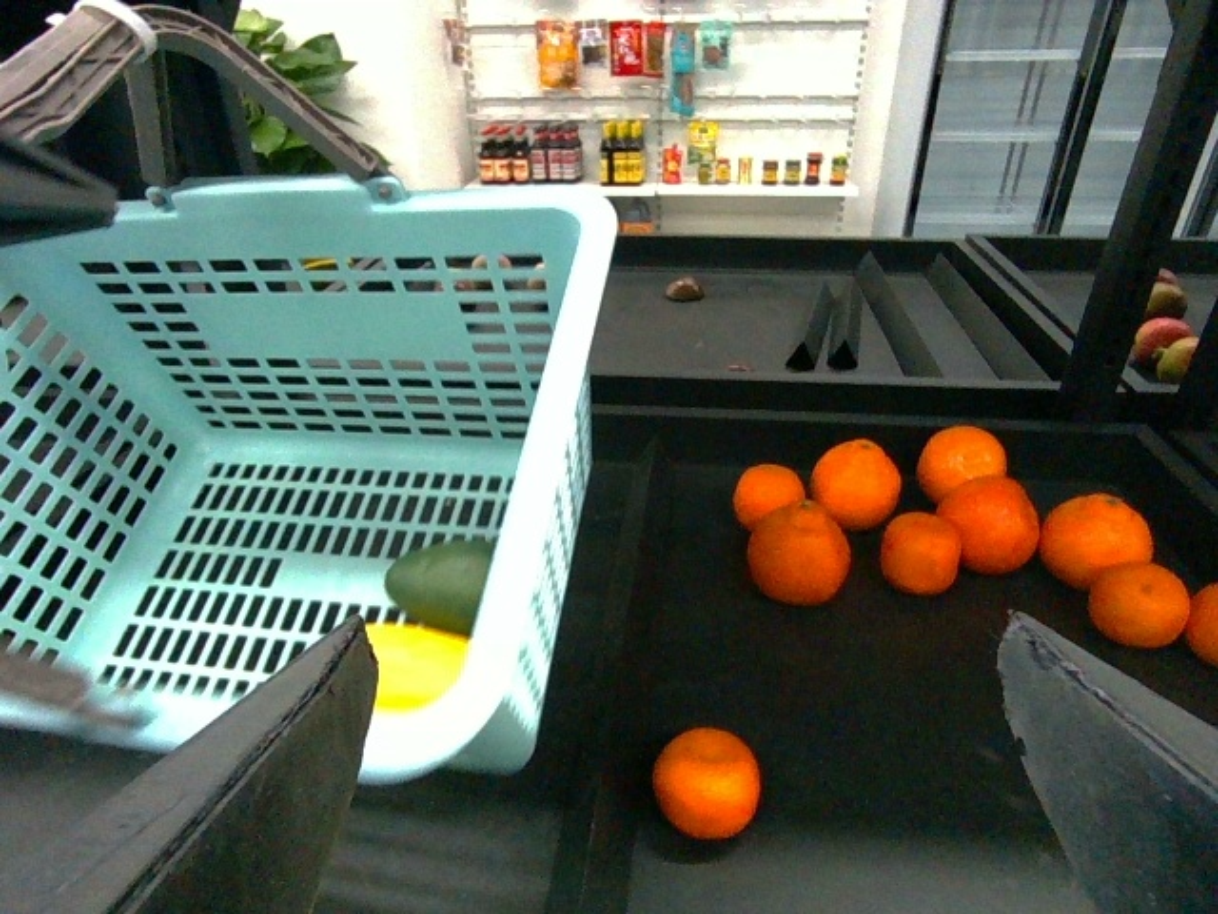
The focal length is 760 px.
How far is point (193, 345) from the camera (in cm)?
48.9
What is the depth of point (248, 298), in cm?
44.5
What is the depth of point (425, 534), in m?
0.502
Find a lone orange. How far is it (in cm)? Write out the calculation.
Location: (707, 781)
Edge pixels: (707, 728), (707, 840)
Apparent span = 840 - 728 = 112 px
Real span ≈ 7.3 cm
Depth = focal length * real span / apparent span = 760 * 7.3 / 112 = 49.5 cm
